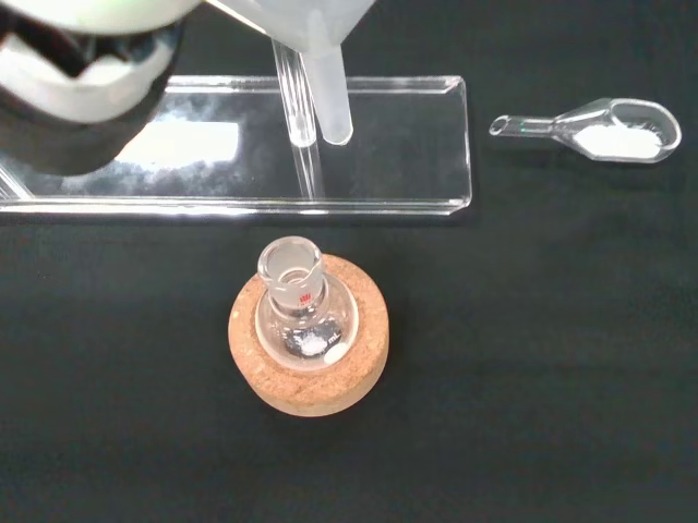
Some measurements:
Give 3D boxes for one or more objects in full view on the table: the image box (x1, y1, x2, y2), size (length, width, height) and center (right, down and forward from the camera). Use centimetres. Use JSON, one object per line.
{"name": "glass weighing scoop", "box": [490, 98, 682, 163], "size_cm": [10.8, 3.0, 2.1], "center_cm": [13.9, -7.5, 39.0]}

